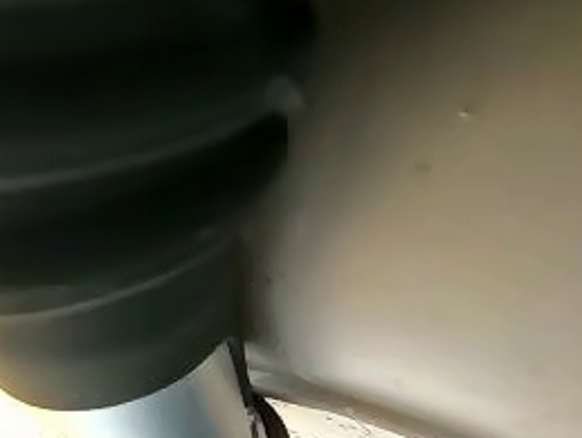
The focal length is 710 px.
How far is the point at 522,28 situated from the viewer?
72 millimetres

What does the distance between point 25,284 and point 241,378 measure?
0.127 ft

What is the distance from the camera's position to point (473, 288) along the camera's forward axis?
0.268ft

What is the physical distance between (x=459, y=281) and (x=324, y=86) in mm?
26

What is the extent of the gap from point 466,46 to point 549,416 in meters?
0.043

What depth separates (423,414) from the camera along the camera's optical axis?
8.4 cm

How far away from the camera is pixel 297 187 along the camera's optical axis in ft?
0.282

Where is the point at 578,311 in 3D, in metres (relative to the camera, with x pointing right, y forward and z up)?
(0.033, 0.078, -0.010)

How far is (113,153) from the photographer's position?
6.1 centimetres

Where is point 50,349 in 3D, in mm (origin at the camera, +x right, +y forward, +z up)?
(-25, 77, -14)

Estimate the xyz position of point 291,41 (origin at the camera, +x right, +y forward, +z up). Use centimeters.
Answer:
(0.0, 6.9, 1.6)

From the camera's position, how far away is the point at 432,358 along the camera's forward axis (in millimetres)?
85

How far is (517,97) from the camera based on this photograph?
0.238 feet

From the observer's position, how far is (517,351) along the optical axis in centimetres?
8.2

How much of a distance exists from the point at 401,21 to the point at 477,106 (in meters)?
0.011

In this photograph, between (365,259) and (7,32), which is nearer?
(7,32)

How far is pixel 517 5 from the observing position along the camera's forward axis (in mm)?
72

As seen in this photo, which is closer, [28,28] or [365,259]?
[28,28]

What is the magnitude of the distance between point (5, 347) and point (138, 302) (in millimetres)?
15
